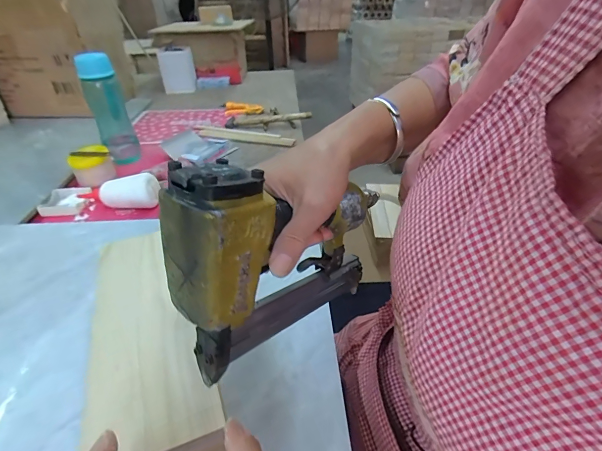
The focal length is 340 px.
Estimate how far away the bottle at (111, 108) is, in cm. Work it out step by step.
Opposite edges: (89, 51), (127, 163)
True span ≈ 26.7 cm
Span in the image = sqrt((127 - 89)^2 + (163 - 51)^2) = 118 px
Distance = focal length * true span / span in the image = 340 * 26.7 / 118 = 76.9 cm
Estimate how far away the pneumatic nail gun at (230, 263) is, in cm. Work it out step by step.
Opposite edges: (217, 160), (215, 384)
True span ≈ 18.5 cm
Span in the image = sqrt((217 - 215)^2 + (384 - 160)^2) = 224 px
Distance = focal length * true span / span in the image = 340 * 18.5 / 224 = 28.1 cm
